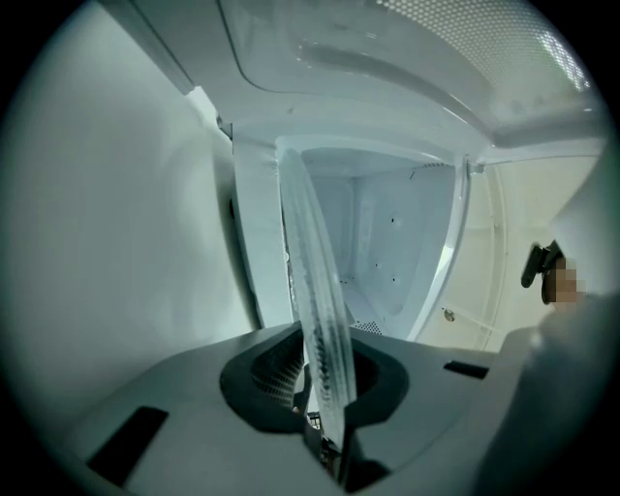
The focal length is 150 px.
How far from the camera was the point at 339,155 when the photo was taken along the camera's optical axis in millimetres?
178

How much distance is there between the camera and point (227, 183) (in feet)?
0.39

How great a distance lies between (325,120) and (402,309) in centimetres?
25.5

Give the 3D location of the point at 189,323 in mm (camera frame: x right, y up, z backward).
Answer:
(-67, -41, -62)

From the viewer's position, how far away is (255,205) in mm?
95

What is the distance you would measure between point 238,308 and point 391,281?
0.26 metres

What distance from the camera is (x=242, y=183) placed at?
0.09 meters

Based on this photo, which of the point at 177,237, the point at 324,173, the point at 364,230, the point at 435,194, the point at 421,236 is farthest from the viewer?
the point at 364,230

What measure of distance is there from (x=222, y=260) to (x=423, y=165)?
0.23 meters

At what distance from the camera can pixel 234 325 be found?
0.12m

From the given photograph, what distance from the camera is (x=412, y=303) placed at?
17.7 centimetres

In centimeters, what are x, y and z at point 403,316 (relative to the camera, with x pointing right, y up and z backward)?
(14.6, -10.6, -19.4)

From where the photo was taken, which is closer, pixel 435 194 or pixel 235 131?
pixel 235 131

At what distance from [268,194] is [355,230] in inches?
11.75

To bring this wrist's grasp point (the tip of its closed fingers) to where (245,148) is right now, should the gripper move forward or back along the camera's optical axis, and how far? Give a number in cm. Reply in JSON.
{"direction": "back", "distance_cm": 2.9}

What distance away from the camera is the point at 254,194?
9.3 centimetres

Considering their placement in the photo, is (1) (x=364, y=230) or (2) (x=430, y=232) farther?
(1) (x=364, y=230)

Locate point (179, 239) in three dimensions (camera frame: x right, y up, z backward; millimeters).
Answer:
(-71, 5, -63)

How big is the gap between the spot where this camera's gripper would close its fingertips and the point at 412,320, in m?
0.16

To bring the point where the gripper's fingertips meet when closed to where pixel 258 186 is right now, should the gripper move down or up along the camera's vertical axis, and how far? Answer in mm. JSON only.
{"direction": "up", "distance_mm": 96}

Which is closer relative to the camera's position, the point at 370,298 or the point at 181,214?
the point at 181,214

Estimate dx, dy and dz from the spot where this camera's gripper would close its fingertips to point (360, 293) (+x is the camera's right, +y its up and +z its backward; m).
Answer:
(0.117, -0.057, -0.233)

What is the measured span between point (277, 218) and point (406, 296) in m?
0.21

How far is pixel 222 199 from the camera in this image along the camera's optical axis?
112 mm

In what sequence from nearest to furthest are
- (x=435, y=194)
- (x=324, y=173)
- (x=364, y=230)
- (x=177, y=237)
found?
(x=177, y=237), (x=435, y=194), (x=324, y=173), (x=364, y=230)

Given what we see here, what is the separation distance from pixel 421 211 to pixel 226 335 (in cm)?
24.8

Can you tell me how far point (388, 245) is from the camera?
0.26m
